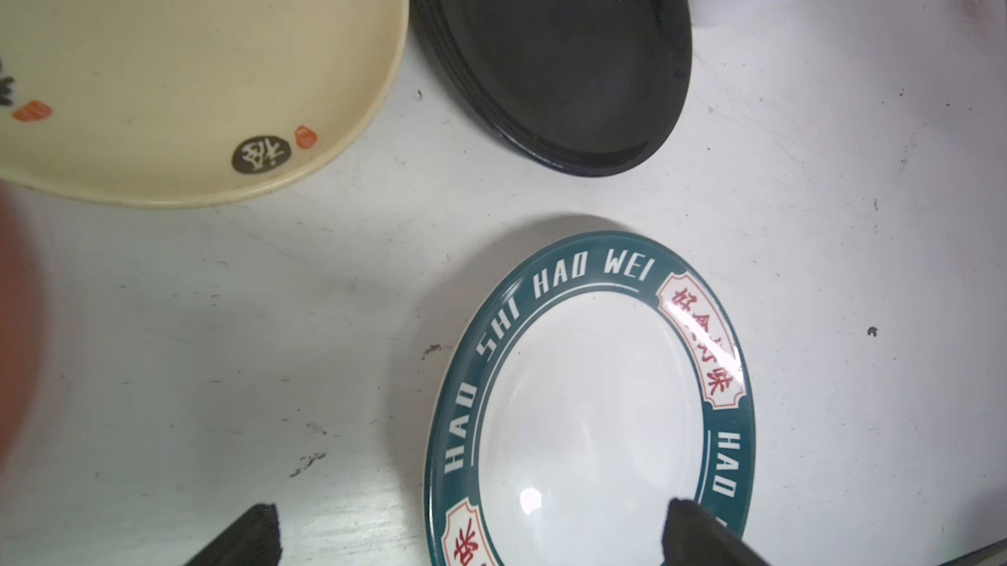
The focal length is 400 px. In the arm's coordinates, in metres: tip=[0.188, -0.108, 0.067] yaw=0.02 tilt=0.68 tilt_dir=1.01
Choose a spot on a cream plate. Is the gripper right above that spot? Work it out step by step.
Cream plate: pixel (140, 76)
Spot straight below the gripper: (419, 472)
Offset right in the image ≈ -0.084 m
Offset up in the image ≈ 0.116 m
Image right, in the arm's axes = (cos(yaw), sin(yaw)) = (cos(0.02), sin(0.02)) = (1.000, 0.020)
Image up, in the arm's axes = (-sin(yaw), cos(yaw)) = (-0.020, 1.000)
Move = offset right * image right + offset up * image up = -0.084 * (1.000, 0.020) + 0.116 * (-0.020, 1.000) = (-0.086, 0.114) m
Goal = tip + move = (0.188, -0.108) + (-0.086, 0.114) = (0.102, 0.006) m
Distance to move = sqrt((-0.086)^2 + 0.114^2) = 0.143 m
Lined up (within 0.02 m)? 0.143 >= 0.02, so no
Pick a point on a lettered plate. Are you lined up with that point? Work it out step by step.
Lettered plate: pixel (595, 417)
Spot straight below the gripper: (419, 472)
Offset right in the image ≈ 0.092 m
Offset up in the image ≈ 0.006 m
Image right, in the arm's axes = (cos(yaw), sin(yaw)) = (cos(0.02), sin(0.02)) = (1.000, 0.020)
Image up, in the arm's axes = (-sin(yaw), cos(yaw)) = (-0.020, 1.000)
Move = offset right * image right + offset up * image up = 0.092 * (1.000, 0.020) + 0.006 * (-0.020, 1.000) = (0.092, 0.008) m
Goal = tip + move = (0.188, -0.108) + (0.092, 0.008) = (0.280, -0.100) m
Distance to move = sqrt(0.092^2 + 0.008^2) = 0.092 m
Lined up (within 0.02 m)? 0.092 >= 0.02, so no
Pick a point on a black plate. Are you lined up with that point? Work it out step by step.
Black plate: pixel (559, 29)
Spot straight below the gripper: (419, 472)
Offset right in the image ≈ 0.069 m
Offset up in the image ≈ 0.175 m
Image right, in the arm's axes = (cos(yaw), sin(yaw)) = (cos(0.02), sin(0.02)) = (1.000, 0.020)
Image up, in the arm's axes = (-sin(yaw), cos(yaw)) = (-0.020, 1.000)
Move = offset right * image right + offset up * image up = 0.069 * (1.000, 0.020) + 0.175 * (-0.020, 1.000) = (0.066, 0.176) m
Goal = tip + move = (0.188, -0.108) + (0.066, 0.176) = (0.254, 0.068) m
Distance to move = sqrt(0.066^2 + 0.176^2) = 0.188 m
Lined up (within 0.02 m)? 0.188 >= 0.02, so no
